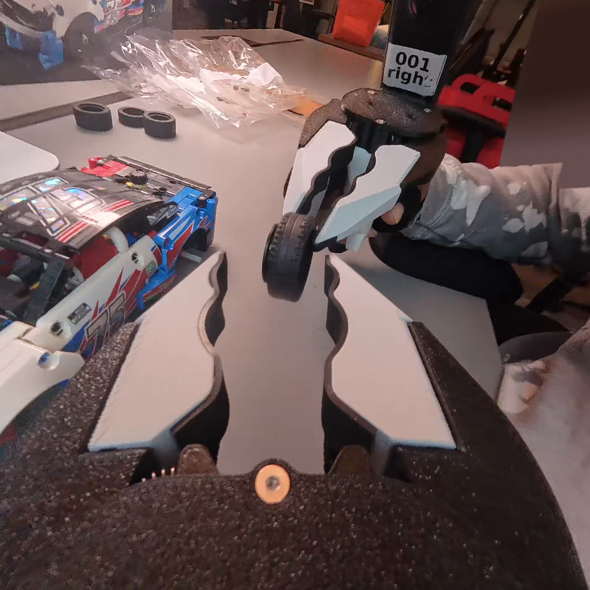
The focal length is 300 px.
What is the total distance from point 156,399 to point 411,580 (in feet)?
0.186

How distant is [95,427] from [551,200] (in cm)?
43.3

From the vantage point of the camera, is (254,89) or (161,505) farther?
(254,89)

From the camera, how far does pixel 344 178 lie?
0.233m

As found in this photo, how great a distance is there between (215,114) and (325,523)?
54.8 centimetres

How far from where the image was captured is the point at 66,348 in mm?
153

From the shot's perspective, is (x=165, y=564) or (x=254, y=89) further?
(x=254, y=89)

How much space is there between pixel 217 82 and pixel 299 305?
17.98 inches

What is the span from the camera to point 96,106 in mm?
395

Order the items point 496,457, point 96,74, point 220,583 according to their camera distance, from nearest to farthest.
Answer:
point 220,583 < point 496,457 < point 96,74

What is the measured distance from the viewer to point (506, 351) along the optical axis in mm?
331

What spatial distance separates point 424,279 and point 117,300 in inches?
11.61

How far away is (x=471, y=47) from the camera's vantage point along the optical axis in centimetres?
235.9

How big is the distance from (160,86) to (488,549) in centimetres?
64.4

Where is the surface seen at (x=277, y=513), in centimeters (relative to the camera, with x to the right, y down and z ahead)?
(-0.3, 3.5, 4.9)

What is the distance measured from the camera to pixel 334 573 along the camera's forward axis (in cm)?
4.3

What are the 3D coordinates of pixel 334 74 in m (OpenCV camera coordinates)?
(0.123, -0.704, 0.955)

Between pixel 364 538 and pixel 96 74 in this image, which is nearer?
pixel 364 538

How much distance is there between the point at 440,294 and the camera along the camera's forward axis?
1.080 ft

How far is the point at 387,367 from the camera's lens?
0.081 m

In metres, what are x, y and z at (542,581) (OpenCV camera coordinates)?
(0.036, 0.042, 0.047)

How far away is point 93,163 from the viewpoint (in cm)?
25.7

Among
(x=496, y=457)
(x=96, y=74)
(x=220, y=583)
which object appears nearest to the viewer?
(x=220, y=583)
